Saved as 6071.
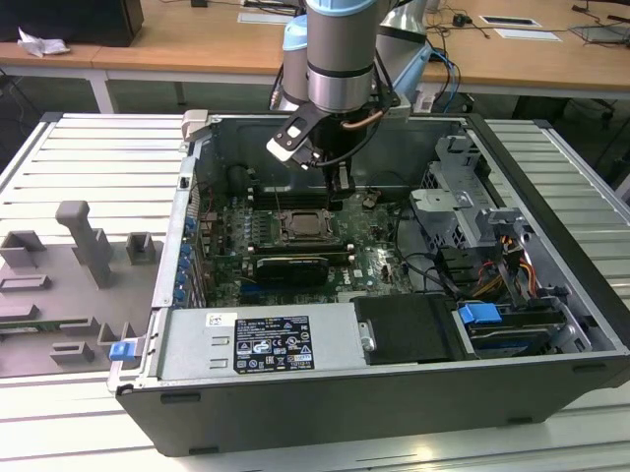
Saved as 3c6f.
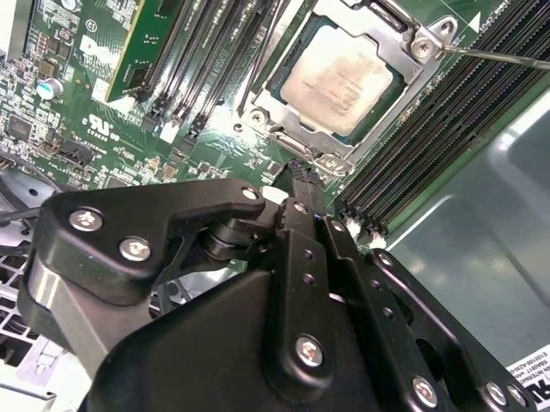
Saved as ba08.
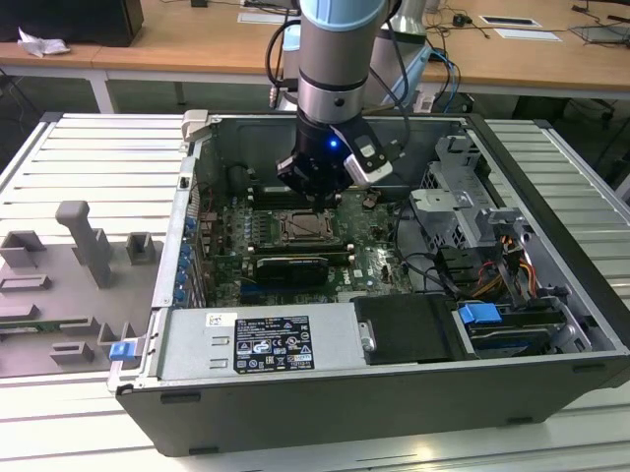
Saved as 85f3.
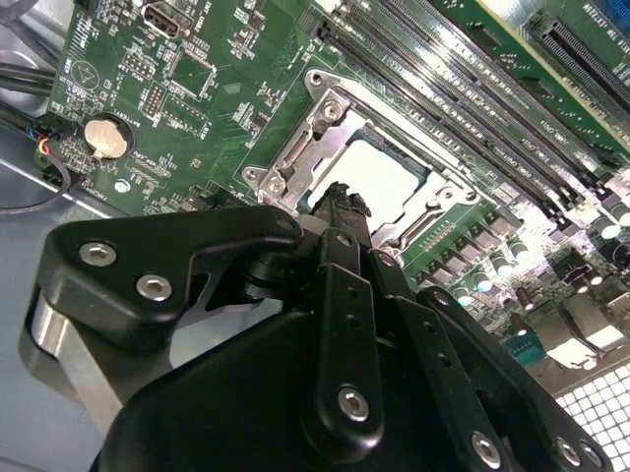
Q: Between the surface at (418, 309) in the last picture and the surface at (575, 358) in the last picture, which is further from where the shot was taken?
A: the surface at (575, 358) in the last picture
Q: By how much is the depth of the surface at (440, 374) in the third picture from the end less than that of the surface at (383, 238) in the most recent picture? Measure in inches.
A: 4.5 inches
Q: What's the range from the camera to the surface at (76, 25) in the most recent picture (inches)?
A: 6.3 inches
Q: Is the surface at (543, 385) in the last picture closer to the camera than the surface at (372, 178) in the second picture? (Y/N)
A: N
